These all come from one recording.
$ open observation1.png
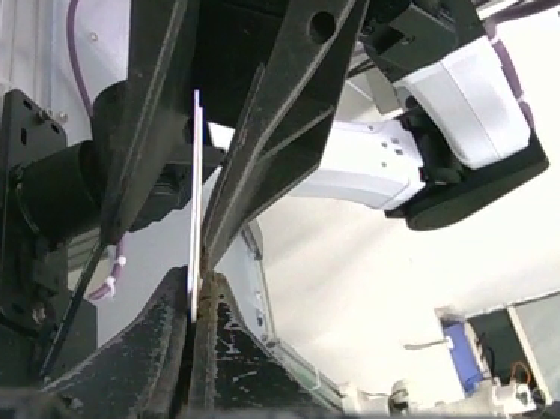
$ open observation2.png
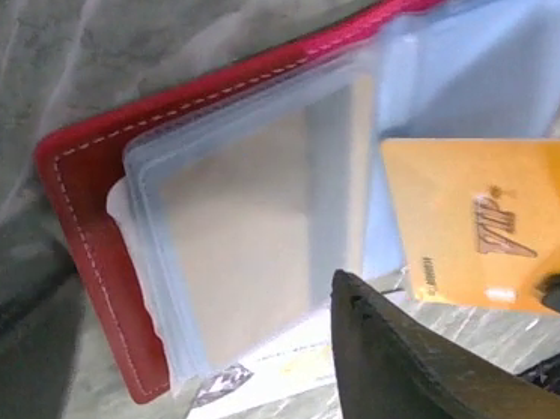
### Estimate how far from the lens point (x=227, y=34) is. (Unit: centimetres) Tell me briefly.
In this image, the depth of point (x=227, y=34) is roughly 12.7cm.

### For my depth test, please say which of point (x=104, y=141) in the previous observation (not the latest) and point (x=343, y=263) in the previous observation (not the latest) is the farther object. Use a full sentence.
Out of point (x=104, y=141) in the previous observation (not the latest) and point (x=343, y=263) in the previous observation (not the latest), the one further from the camera is point (x=343, y=263) in the previous observation (not the latest).

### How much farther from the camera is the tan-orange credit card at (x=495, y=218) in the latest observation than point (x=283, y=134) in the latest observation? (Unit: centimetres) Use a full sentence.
The tan-orange credit card at (x=495, y=218) in the latest observation is farther from the camera than point (x=283, y=134) in the latest observation by 3.7cm.

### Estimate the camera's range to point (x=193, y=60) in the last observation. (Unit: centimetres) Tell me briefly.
The depth of point (x=193, y=60) in the last observation is 12.6cm.

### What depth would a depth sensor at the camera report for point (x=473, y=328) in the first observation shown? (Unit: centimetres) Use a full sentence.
Along the camera's viewing axis, point (x=473, y=328) in the first observation shown is 256.6cm out.

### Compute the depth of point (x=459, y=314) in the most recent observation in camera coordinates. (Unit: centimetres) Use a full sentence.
The z-distance from the camera to point (x=459, y=314) in the most recent observation is 32.0cm.

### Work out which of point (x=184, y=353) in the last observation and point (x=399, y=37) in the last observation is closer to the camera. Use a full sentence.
Of point (x=184, y=353) in the last observation and point (x=399, y=37) in the last observation, the camera is closer to point (x=399, y=37) in the last observation.

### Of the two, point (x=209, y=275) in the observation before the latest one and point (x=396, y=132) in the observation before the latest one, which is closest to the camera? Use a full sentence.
Checking point (x=209, y=275) in the observation before the latest one against point (x=396, y=132) in the observation before the latest one, the one with less depth is point (x=209, y=275) in the observation before the latest one.

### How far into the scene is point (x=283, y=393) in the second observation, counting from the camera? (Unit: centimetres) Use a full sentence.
The distance from the camera to point (x=283, y=393) in the second observation is 26.3cm.

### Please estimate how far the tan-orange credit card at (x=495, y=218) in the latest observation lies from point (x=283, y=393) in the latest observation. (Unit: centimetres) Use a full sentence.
In the real scene, the tan-orange credit card at (x=495, y=218) in the latest observation and point (x=283, y=393) in the latest observation are separated by 12.1cm, point to point.

